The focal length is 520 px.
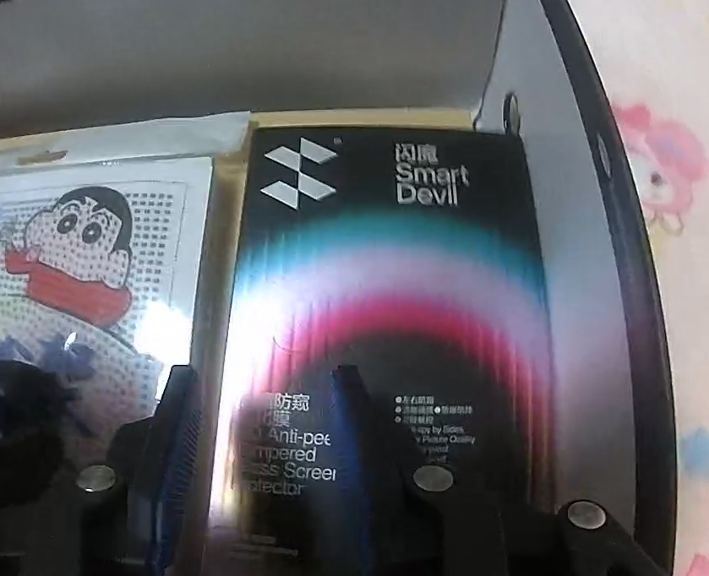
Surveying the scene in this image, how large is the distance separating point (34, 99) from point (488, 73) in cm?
22.5

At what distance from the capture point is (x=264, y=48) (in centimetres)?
20.1

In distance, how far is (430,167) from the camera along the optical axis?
18.1cm

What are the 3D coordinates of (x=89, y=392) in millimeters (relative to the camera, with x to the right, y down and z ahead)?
(-87, 37, 157)

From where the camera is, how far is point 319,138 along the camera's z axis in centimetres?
18.5

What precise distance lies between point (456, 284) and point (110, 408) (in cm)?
12.0

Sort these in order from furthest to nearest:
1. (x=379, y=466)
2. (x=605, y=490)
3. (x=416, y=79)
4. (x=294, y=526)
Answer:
(x=416, y=79), (x=294, y=526), (x=605, y=490), (x=379, y=466)

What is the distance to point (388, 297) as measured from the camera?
0.542 ft

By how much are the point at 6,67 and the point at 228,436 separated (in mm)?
203

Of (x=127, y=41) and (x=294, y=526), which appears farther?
(x=127, y=41)

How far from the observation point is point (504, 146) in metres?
0.19

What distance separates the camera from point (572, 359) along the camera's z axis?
0.15m

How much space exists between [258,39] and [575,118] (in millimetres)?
132

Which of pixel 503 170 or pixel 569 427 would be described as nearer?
pixel 569 427

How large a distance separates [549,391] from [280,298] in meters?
0.09

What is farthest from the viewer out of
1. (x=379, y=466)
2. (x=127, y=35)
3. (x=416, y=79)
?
(x=416, y=79)

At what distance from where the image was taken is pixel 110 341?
0.533 feet

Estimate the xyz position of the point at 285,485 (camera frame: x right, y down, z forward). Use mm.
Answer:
(-19, 59, 146)

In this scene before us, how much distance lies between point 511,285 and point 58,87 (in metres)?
0.22

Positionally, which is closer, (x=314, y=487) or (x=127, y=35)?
(x=314, y=487)

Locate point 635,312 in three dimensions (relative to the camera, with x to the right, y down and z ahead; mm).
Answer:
(63, 6, 104)

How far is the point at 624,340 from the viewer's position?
11.1cm

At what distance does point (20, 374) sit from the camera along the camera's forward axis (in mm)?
142
